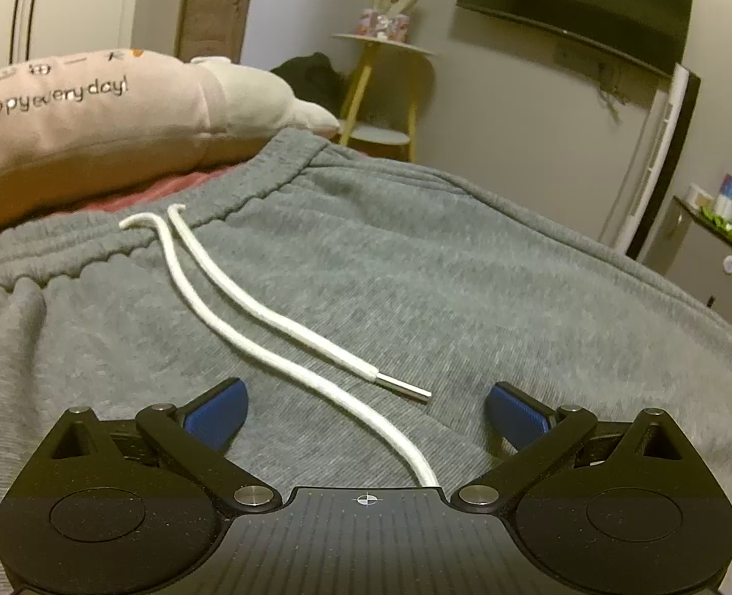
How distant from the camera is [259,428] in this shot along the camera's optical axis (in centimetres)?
12.6

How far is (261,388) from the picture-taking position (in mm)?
138

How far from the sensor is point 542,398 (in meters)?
0.150

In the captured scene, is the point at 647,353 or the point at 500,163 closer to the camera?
the point at 647,353

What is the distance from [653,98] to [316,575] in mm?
1748

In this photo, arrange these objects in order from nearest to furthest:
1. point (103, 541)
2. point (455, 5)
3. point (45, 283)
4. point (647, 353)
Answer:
point (103, 541) → point (45, 283) → point (647, 353) → point (455, 5)

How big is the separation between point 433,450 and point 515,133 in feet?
5.405

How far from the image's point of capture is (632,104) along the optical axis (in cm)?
112.0

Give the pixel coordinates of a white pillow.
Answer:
(258, 93)

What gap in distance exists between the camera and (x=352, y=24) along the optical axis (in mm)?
1558

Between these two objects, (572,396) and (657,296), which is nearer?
(572,396)

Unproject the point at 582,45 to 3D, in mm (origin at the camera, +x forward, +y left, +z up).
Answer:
(1123, -881, 1034)

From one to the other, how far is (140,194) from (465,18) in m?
1.679

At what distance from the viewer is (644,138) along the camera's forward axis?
3.773ft

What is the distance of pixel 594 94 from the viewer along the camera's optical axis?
119.5 centimetres

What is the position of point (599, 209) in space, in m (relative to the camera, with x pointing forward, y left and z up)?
(1.389, -1.002, 0.380)

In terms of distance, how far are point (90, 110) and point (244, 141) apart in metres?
0.152

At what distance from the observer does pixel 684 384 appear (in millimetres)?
173
